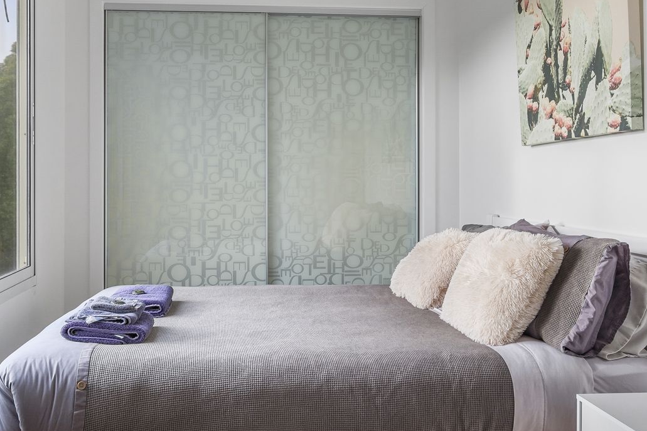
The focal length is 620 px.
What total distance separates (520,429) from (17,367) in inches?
61.6

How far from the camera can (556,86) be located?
8.69 feet

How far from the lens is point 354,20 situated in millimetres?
3919

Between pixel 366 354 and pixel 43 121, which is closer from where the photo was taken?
pixel 366 354

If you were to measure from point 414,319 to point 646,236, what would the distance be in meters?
0.91

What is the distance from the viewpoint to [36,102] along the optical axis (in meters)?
3.14

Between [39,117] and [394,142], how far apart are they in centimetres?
214

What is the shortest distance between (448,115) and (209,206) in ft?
5.36

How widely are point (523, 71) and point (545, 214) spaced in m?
0.68

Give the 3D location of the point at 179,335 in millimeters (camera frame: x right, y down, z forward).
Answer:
(-521, 430, 2218)

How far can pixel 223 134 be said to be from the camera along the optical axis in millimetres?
3823

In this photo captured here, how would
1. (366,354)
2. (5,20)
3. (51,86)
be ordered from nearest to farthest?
(366,354) < (5,20) < (51,86)

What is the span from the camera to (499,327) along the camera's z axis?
7.11 feet

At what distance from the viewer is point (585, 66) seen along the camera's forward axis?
95.7 inches

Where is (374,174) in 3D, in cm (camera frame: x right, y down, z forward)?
(33, -27, 400)

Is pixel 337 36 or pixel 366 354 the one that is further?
pixel 337 36

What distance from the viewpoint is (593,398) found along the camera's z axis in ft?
5.97

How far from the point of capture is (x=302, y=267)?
395 cm

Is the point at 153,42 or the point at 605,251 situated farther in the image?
the point at 153,42

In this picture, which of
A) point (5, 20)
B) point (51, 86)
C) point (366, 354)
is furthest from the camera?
point (51, 86)

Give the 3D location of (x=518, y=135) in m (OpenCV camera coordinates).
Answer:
(0.99, -0.41, 3.15)

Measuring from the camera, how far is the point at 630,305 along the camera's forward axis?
2.13 metres

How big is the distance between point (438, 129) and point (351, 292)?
1374mm
